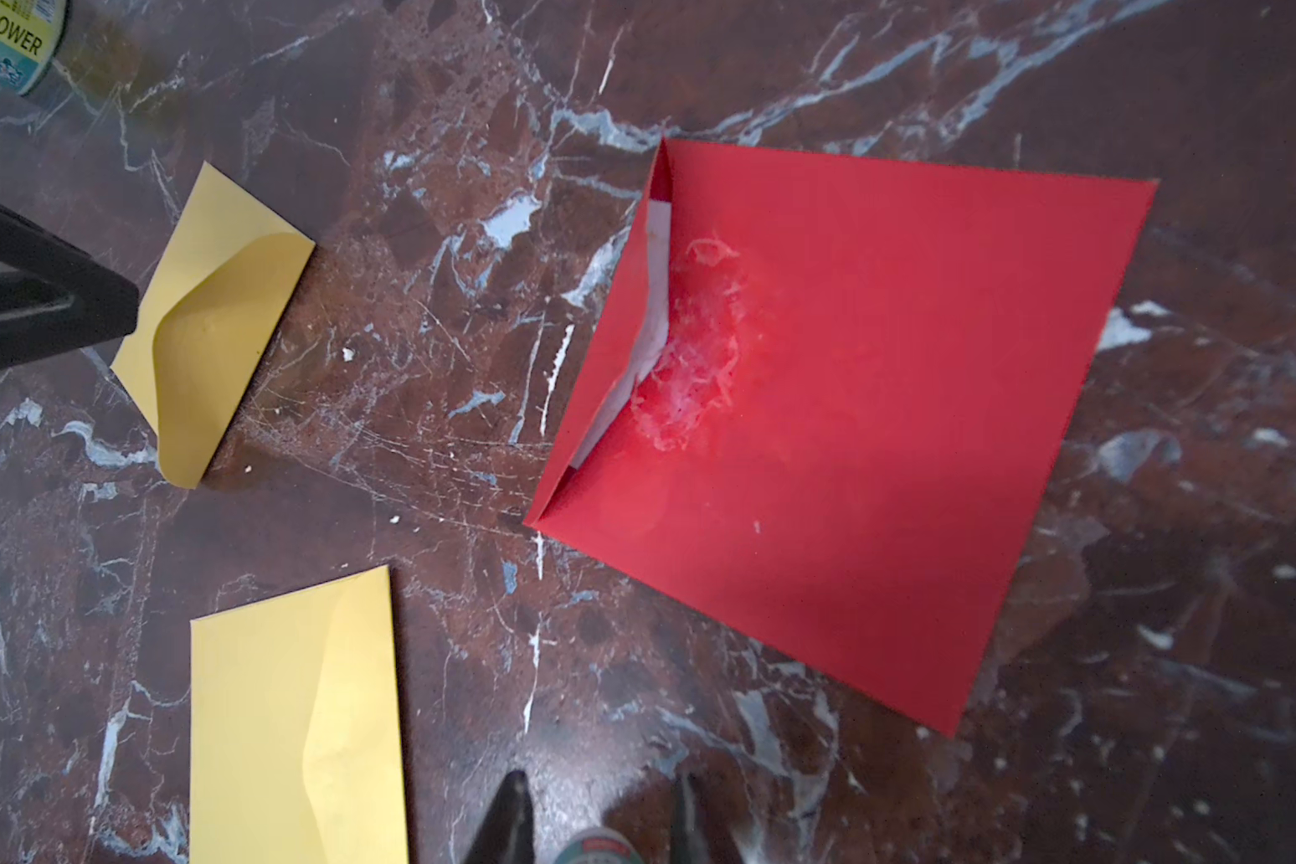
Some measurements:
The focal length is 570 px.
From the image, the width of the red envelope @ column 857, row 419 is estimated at 10.9 centimetres.
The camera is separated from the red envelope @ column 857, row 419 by 12.8 centimetres.
